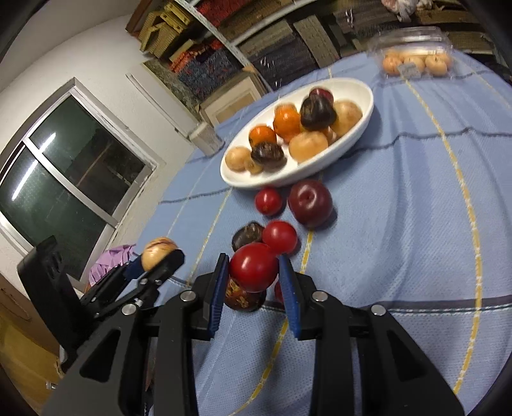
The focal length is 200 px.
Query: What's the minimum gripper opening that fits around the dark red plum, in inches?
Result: 1.4 in
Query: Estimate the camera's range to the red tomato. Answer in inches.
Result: 4.4 in
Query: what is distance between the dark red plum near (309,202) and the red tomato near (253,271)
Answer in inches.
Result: 2.9 in
